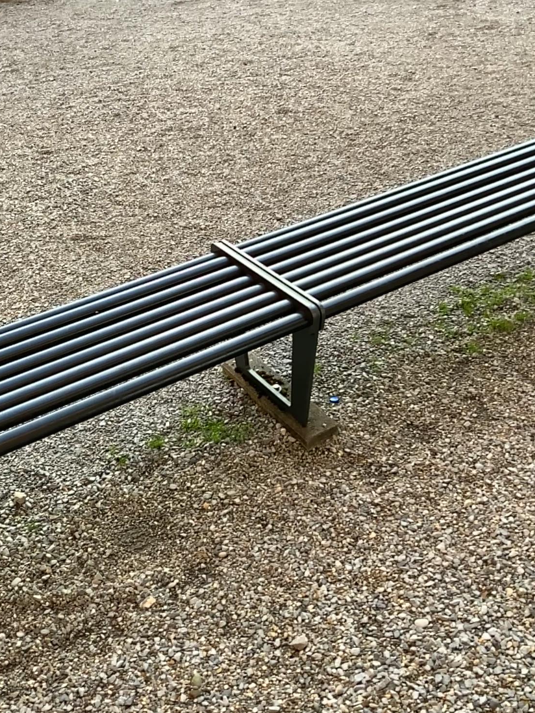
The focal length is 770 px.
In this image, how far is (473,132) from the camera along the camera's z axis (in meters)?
4.44

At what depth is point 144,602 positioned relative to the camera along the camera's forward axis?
6.17 feet

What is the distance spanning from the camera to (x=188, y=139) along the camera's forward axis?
15.3ft

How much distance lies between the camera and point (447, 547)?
198cm

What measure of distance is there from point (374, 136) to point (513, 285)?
74.1 inches

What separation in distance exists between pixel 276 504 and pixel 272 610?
356 mm

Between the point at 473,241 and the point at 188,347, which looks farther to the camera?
the point at 473,241

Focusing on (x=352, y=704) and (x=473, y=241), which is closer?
(x=352, y=704)

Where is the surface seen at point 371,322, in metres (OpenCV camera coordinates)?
(0.39, -0.13, 2.89)

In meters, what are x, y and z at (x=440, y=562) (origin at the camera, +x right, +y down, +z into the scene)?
(0.42, 0.50, 1.94)

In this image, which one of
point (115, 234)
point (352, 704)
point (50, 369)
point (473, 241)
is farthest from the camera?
point (115, 234)

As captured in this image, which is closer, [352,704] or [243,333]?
[352,704]

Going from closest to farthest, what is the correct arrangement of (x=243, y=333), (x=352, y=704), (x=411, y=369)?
(x=352, y=704) → (x=243, y=333) → (x=411, y=369)

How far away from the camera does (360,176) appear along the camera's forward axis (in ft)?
13.5

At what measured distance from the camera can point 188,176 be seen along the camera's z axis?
4.21 meters

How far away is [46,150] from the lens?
468cm

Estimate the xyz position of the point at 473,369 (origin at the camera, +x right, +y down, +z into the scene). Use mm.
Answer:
(687, 42, 2614)

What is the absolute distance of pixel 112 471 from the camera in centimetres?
230

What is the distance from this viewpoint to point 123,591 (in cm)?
191

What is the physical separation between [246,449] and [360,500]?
0.40 metres

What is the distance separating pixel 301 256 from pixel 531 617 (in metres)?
1.14

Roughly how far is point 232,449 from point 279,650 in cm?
71

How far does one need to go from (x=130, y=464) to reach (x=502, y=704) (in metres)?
1.18
